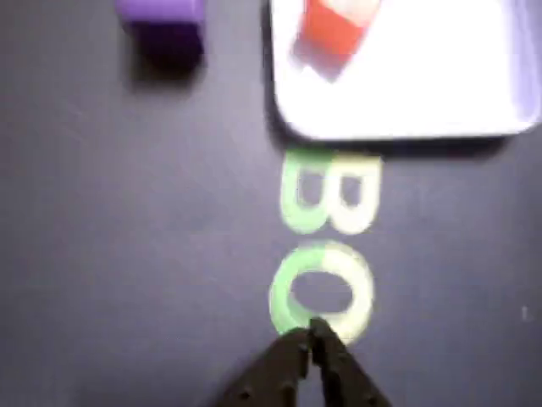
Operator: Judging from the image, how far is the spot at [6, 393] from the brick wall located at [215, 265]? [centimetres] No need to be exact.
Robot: not in view
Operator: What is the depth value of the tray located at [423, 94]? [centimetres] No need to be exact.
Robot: 13
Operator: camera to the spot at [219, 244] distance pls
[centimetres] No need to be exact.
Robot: 13
